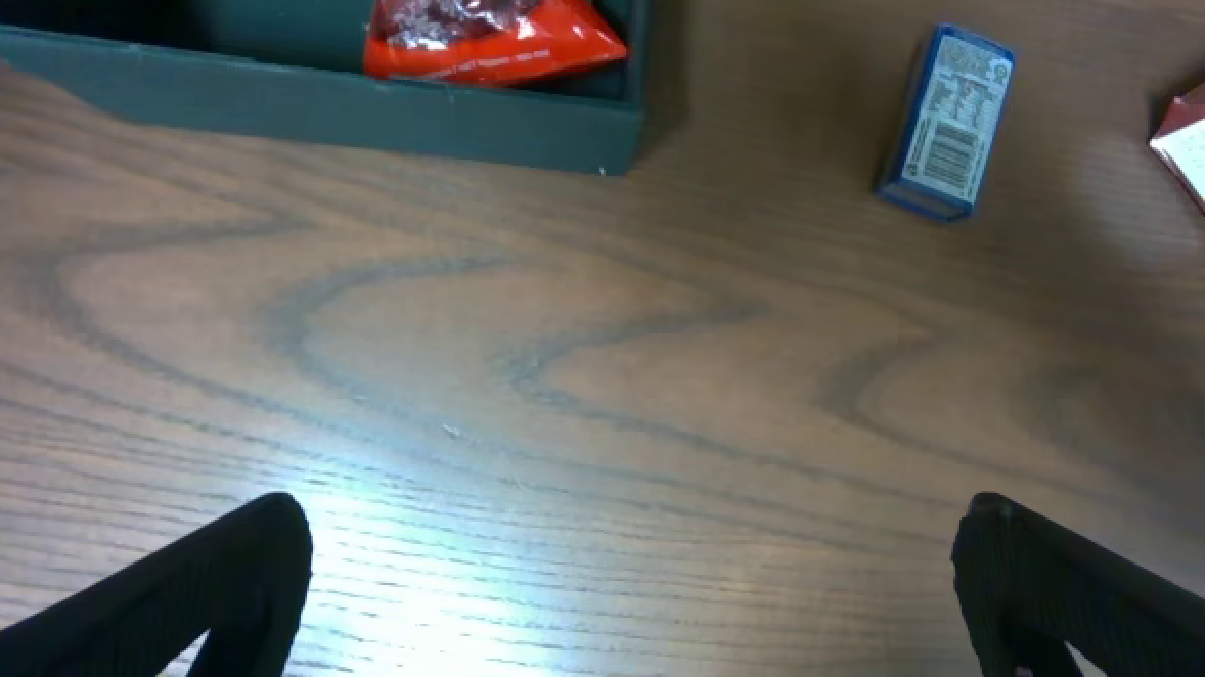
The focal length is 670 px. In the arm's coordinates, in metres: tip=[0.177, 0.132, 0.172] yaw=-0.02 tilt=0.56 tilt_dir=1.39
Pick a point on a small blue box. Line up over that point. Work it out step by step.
Small blue box: at (933, 176)
Spot straight below the gripper: (585, 443)
Gap right in the picture ~ 0.144 m
Gap up in the picture ~ 0.113 m
Picture right, in the arm's axes = (cos(yaw), sin(yaw)) = (cos(-0.02), sin(-0.02)) = (1.000, -0.020)
Picture up, in the arm's axes = (-sin(yaw), cos(yaw)) = (0.020, 1.000)
Move = gap right * picture right + gap up * picture up = 0.144 * (1.000, -0.020) + 0.113 * (0.020, 1.000) = (0.146, 0.110) m
Target = tip + move = (0.177, 0.132) + (0.146, 0.110) = (0.323, 0.242) m
Distance to move = sqrt(0.146**2 + 0.110**2) = 0.183 m
Lined up before moving (within 0.02 m)? 0.183 >= 0.02, so no
